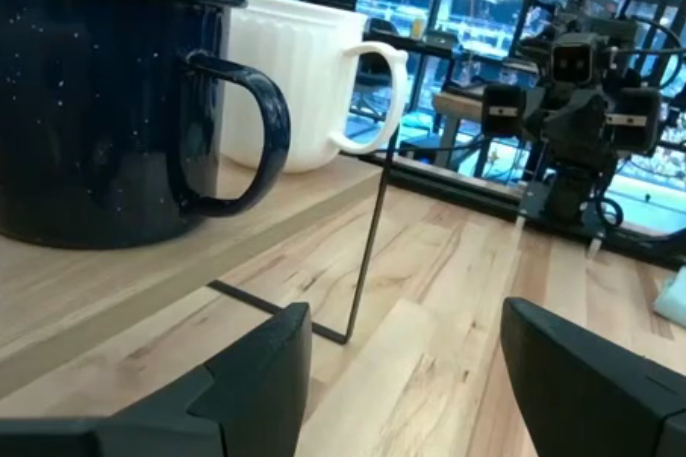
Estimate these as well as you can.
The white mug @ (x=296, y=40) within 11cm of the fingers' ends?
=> no
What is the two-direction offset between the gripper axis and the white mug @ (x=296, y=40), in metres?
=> 0.043 left, 0.064 up
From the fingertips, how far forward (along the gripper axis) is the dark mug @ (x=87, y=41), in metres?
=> 0.054
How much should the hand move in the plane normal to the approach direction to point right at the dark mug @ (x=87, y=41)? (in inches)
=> 3.5 left, 2.4 up
